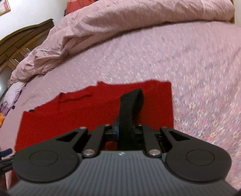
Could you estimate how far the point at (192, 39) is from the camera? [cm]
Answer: Around 27.9 cm.
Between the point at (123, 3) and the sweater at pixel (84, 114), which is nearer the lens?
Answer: The sweater at pixel (84, 114) is the nearer one.
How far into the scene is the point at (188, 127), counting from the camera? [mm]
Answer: 133 mm or so.
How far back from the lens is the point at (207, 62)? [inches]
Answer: About 7.7 in from the camera.
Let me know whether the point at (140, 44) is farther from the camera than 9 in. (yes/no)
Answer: Yes
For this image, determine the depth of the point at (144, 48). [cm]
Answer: About 33.2 cm from the camera.
